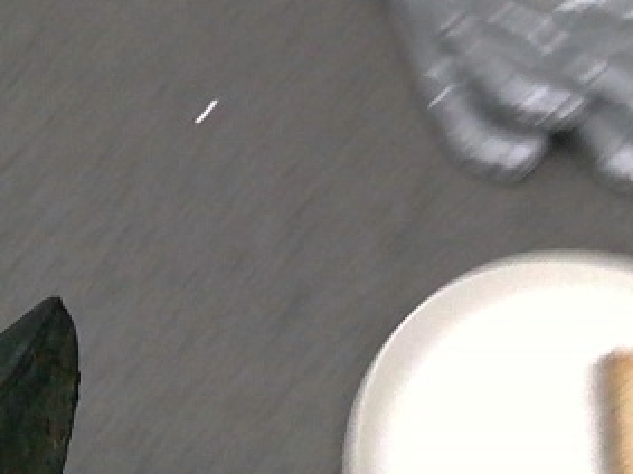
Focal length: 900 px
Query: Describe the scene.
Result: A blurry view looks down on a dark grey surface. A round white dish with a tan object on it sits at the lower right, and a shiny silver-grey item with rounded ends is at the upper right. A dark, pointed gripper finger shows at the lower left.
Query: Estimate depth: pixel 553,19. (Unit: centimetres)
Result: 46.7 cm
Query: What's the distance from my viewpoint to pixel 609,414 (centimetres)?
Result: 35.5 cm
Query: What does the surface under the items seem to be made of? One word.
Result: Fabric
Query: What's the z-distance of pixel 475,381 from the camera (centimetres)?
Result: 36.8 cm
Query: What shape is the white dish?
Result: The white dish is round.
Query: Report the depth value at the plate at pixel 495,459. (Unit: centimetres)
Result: 34.8 cm
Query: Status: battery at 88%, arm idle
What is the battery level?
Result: 88%
